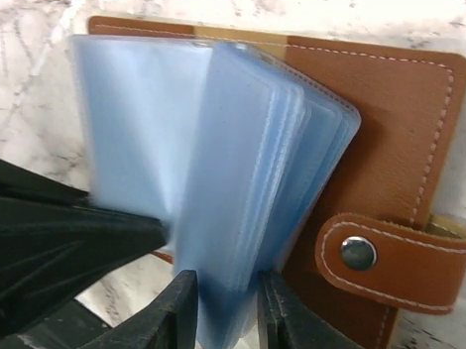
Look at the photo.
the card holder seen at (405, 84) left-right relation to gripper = right
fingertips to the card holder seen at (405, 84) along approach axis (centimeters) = 2
